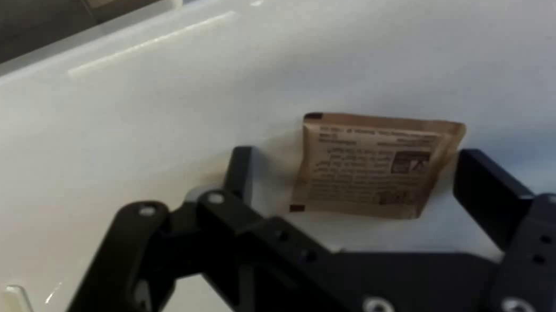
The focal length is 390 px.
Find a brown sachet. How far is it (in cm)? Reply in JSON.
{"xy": [369, 172], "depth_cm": 15.3}
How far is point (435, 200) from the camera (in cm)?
16.9
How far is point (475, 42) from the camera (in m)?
0.134
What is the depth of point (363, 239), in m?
0.181
